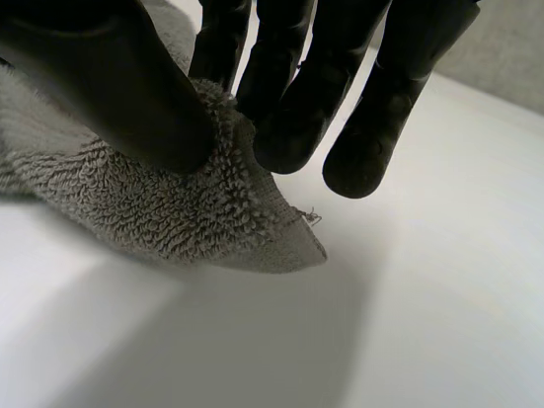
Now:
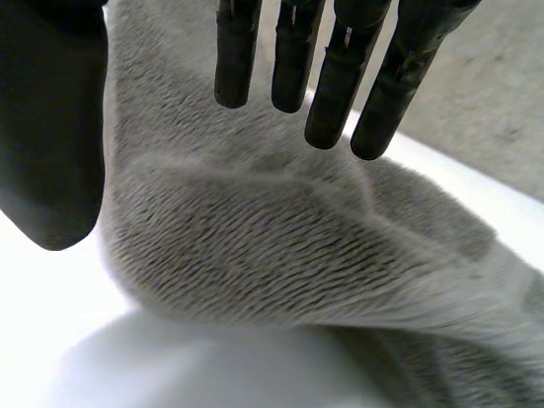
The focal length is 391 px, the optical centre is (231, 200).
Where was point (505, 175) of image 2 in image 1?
[448, 68]
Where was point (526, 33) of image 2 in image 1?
out of view
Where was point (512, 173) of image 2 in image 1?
[455, 65]
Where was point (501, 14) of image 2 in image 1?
out of view
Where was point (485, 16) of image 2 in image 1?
out of view
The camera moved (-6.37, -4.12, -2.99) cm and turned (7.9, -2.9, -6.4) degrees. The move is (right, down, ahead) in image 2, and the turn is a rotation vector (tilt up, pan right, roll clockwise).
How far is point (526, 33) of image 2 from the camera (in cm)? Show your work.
Same point in image 1: out of view, so can't triangulate
Estimated depth ≈ 57.8 cm
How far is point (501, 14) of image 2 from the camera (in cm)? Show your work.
Same point in image 1: out of view, so can't triangulate
Estimated depth ≈ 59.2 cm
